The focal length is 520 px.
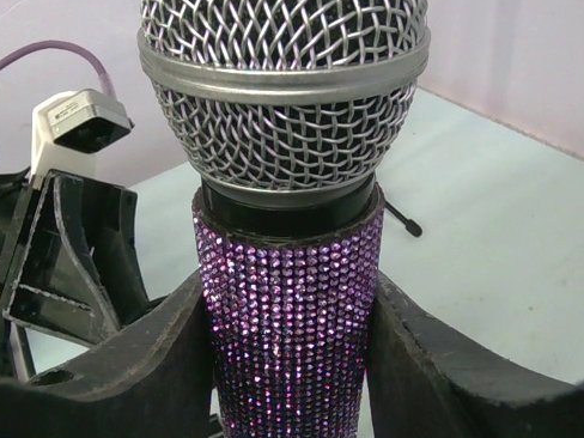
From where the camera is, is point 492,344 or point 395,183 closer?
point 492,344

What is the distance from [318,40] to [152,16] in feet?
0.092

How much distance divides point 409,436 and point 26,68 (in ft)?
2.492

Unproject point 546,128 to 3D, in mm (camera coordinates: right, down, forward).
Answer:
(366, -130, 737)

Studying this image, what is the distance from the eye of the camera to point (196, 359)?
10.6 centimetres

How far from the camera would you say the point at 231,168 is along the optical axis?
0.292 ft

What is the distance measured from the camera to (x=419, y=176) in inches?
27.91

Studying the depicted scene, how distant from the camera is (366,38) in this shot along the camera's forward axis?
7.6 cm

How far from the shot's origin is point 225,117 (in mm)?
81

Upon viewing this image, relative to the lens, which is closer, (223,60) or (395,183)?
(223,60)

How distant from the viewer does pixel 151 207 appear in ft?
2.455

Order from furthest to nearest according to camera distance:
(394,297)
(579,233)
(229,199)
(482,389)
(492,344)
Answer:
(579,233), (492,344), (394,297), (229,199), (482,389)

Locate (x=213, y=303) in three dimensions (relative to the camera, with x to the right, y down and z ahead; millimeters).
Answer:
(-17, 18, 112)

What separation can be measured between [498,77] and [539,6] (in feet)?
0.406

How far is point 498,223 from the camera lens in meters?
0.616

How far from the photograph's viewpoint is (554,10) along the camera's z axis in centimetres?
64.8

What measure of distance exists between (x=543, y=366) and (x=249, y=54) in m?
0.481

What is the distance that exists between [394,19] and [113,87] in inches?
30.21

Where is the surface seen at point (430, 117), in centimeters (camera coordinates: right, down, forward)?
(22.1, -16.2, 82.3)

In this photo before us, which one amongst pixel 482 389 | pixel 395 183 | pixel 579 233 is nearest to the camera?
pixel 482 389

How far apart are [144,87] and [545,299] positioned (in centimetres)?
62.9

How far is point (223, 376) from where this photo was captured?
12.2 centimetres

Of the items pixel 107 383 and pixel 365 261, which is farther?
pixel 365 261
